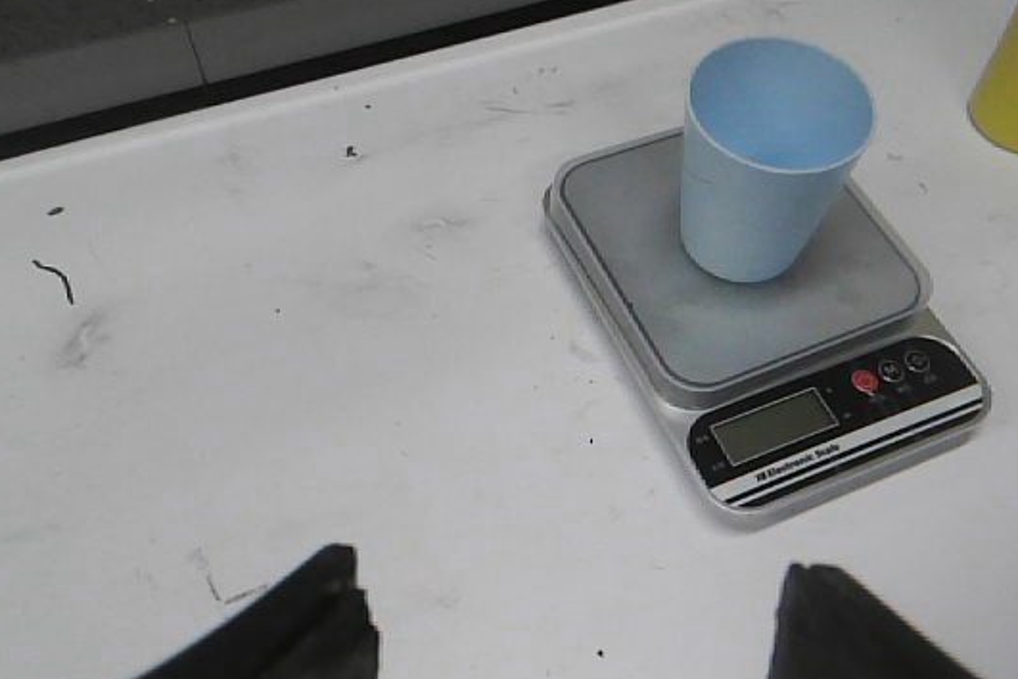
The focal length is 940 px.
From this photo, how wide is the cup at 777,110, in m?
roughly 0.065 metres
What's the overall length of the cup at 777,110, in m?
roughly 0.098 metres
